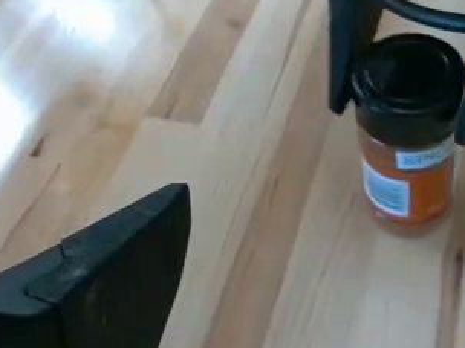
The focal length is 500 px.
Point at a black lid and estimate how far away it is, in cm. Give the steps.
Position in the image: (410, 74)
Edge pixels: (409, 34), (409, 147)
Span in pixels = 147 − 34 = 113 px
Real span ≈ 4.7 cm
Depth = focal length × real span ÷ span in pixels = 500 × 4.7 ÷ 113 = 20.8 cm
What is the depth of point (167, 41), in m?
0.396
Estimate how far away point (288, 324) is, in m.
0.244
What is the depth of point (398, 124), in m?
0.188
